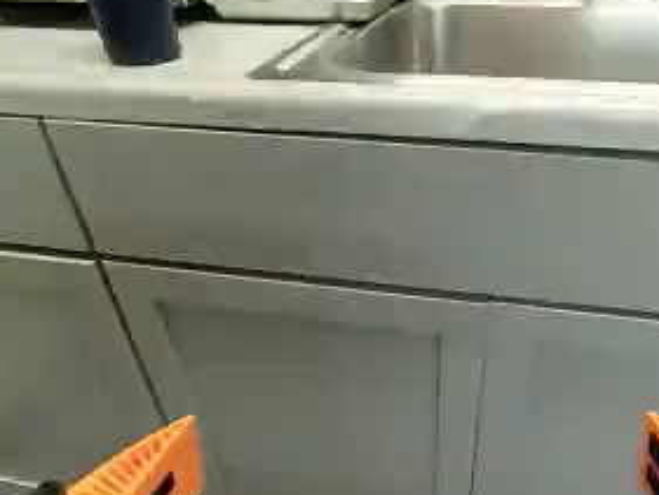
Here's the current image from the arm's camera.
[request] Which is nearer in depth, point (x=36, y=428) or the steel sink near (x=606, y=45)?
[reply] the steel sink near (x=606, y=45)
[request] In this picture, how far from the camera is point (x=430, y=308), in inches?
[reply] 22.8 in
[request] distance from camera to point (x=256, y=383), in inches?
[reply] 29.1 in
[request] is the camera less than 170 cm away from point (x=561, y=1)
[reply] yep
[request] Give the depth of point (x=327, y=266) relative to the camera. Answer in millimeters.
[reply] 594 mm
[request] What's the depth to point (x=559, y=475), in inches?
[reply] 25.9 in
